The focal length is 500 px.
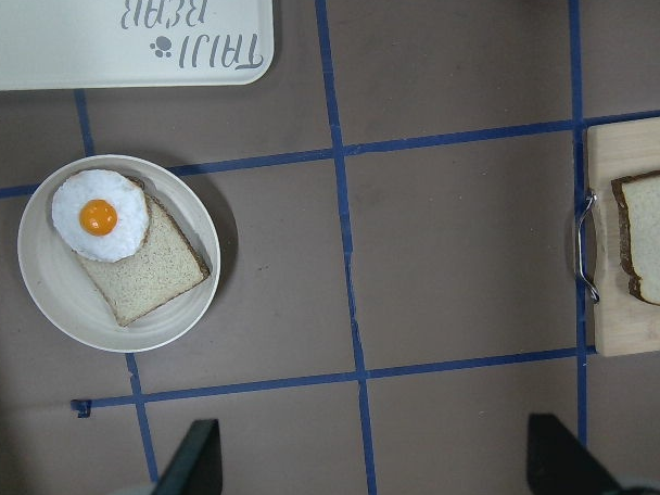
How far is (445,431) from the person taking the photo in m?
0.558

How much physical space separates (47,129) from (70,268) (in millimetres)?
140

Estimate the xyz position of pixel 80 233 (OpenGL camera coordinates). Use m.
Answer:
(-0.241, 0.013, -0.490)

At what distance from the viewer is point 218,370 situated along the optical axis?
547 mm

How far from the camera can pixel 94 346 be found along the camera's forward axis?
51.4 cm

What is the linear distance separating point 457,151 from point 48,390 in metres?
0.505

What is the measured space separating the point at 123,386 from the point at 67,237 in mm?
175

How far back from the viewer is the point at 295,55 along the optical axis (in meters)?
0.482

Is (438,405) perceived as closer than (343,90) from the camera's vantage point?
No

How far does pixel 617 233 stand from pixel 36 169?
58.3 centimetres

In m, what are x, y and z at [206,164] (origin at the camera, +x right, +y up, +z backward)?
(-0.123, 0.083, -0.504)

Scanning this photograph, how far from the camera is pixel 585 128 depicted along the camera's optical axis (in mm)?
492

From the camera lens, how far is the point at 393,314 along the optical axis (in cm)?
53.2

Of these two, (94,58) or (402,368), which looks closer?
(94,58)

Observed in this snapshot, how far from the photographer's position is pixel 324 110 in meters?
0.492

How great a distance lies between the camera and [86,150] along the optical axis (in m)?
0.503

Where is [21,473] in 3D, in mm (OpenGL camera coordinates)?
(-352, -258, -574)

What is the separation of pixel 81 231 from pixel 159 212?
7.6cm

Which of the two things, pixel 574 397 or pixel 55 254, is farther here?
pixel 574 397

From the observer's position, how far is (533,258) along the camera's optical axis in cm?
51.9

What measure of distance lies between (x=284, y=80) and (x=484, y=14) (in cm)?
19.8
